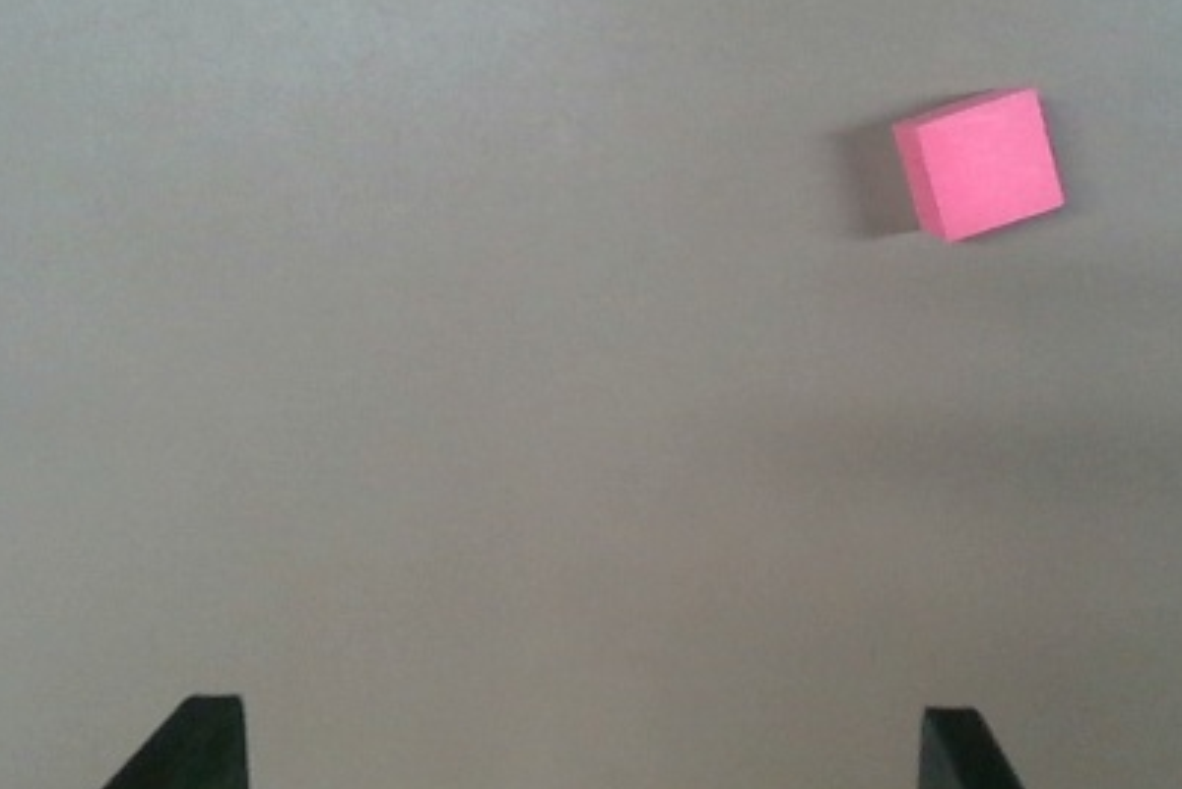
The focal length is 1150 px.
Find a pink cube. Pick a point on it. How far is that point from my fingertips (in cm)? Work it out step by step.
Where the fingertips would meet: pixel (584, 770), depth ≈ 16.4 cm
Pink cube: pixel (979, 155), depth ≈ 55.2 cm
Ahead = object depth − fingertip depth = 55.2 − 16.4 = 38.8 cm
Right of the fingertips ≈ 16.6 cm
Down from the fingertips ≈ -15.0 cm
Total distance = √(ahead² + right² + down²) = √(38.8² + 16.6² + (-15.0)²) = 44.8 cm
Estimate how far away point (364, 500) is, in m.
0.66
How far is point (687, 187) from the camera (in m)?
0.62
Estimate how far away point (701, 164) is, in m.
0.61
